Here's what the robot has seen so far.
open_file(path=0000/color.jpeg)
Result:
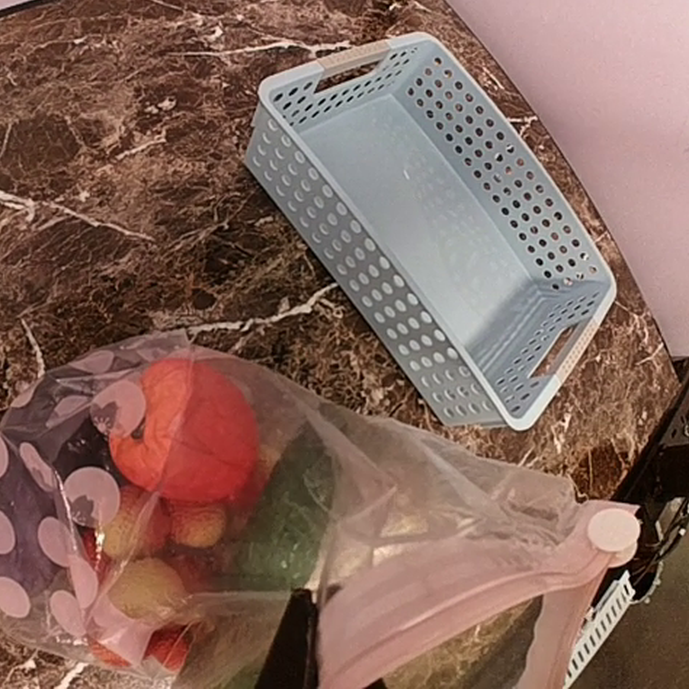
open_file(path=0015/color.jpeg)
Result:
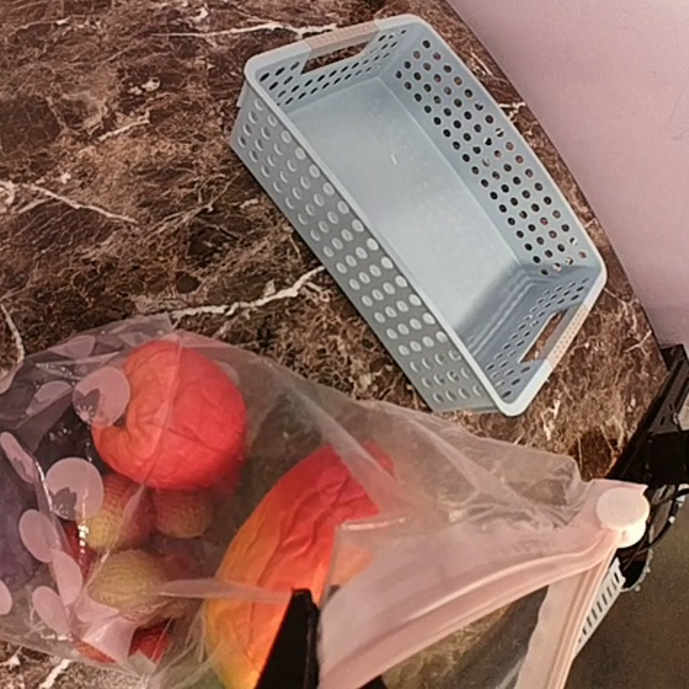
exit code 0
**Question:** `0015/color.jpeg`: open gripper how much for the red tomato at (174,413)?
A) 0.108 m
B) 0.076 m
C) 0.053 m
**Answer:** C

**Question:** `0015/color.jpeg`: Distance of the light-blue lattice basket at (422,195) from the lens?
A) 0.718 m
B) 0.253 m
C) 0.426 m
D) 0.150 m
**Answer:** C

